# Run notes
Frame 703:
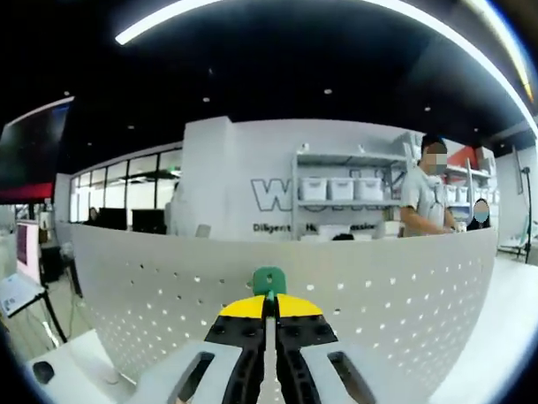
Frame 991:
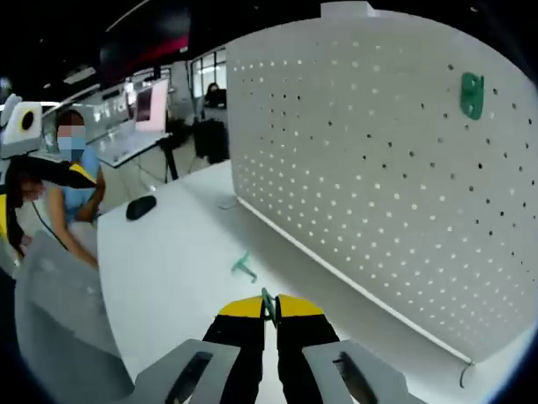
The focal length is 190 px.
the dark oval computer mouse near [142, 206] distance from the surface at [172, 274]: 0.8 ft
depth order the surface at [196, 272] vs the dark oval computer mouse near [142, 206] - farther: the dark oval computer mouse near [142, 206]
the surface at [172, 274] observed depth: 0.9 ft
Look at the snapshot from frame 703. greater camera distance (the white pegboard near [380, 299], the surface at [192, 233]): the surface at [192, 233]
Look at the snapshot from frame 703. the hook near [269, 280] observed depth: 0.4 ft
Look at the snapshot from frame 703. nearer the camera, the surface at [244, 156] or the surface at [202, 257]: the surface at [202, 257]
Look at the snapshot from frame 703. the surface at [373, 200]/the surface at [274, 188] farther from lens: the surface at [274, 188]
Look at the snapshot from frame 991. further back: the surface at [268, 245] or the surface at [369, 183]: the surface at [268, 245]
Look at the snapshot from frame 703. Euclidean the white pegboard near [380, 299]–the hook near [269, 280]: 0.3 ft
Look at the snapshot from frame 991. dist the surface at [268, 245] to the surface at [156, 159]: 10.4 ft
